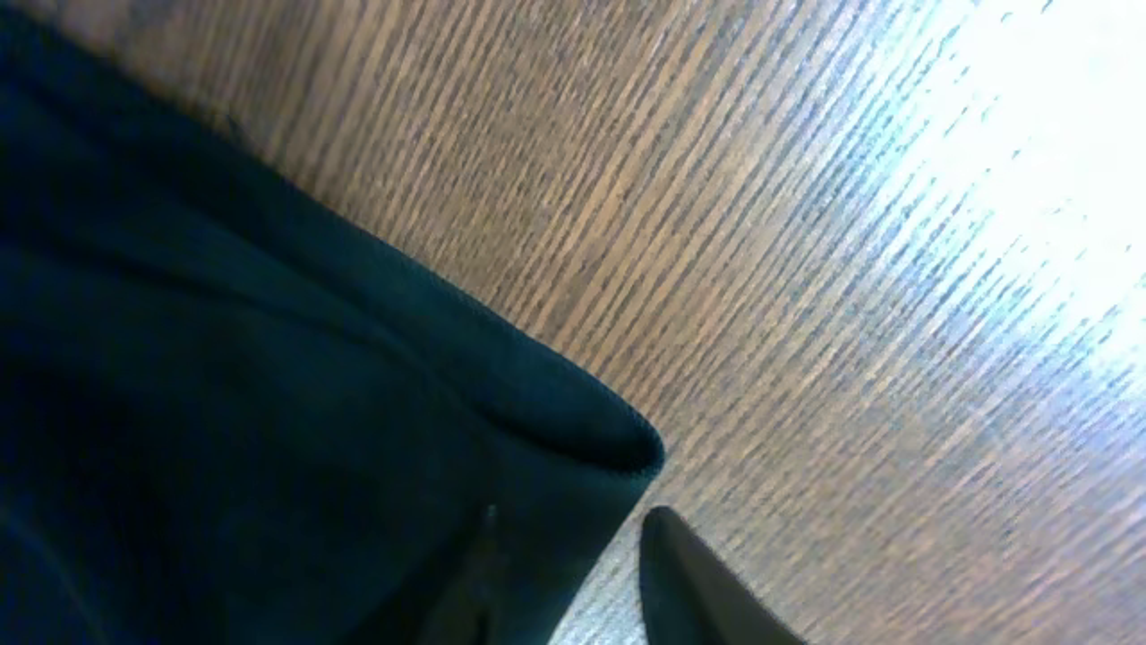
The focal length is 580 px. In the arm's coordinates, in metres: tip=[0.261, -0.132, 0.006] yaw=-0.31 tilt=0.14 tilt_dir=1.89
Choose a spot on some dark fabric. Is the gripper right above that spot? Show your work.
Dark fabric: at (280, 411)
Going straight down, the gripper lands at: (574, 481)
Gap right in the image ~ -0.056 m
Gap up in the image ~ 0.011 m
Image right, in the arm's axes = (cos(yaw), sin(yaw)) = (cos(-0.31), sin(-0.31)) = (0.952, -0.305)
Image up, in the arm's axes = (-sin(yaw), cos(yaw)) = (0.305, 0.952)
Move = gap right * image right + gap up * image up = -0.056 * (0.952, -0.305) + 0.011 * (0.305, 0.952) = (-0.050, 0.028) m
Target = tip + move = (0.261, -0.132) + (-0.050, 0.028) = (0.211, -0.104) m
Length of the move = sqrt((-0.050)**2 + 0.028**2) = 0.057 m
Lined up (within 0.02 m)? 0.057 >= 0.02, so no
